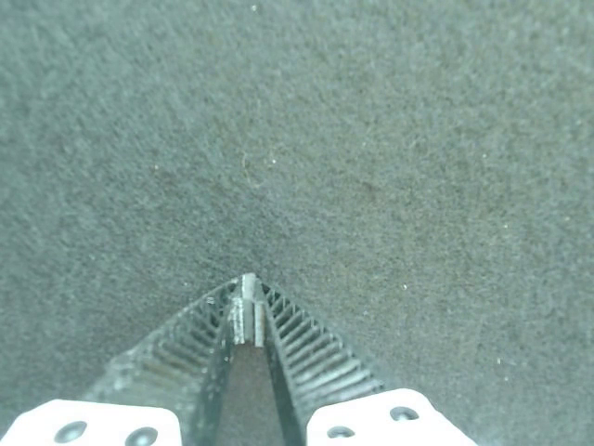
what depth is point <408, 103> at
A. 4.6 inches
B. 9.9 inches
A.
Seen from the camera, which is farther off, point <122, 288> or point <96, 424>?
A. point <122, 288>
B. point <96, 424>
A.
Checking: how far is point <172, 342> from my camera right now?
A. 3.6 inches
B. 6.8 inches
A.
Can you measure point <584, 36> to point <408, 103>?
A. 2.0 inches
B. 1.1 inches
A.
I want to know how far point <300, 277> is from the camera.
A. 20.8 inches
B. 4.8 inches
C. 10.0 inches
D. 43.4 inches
B.
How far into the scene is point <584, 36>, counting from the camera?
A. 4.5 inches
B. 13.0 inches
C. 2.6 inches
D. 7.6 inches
A.
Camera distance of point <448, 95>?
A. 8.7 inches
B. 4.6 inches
B.
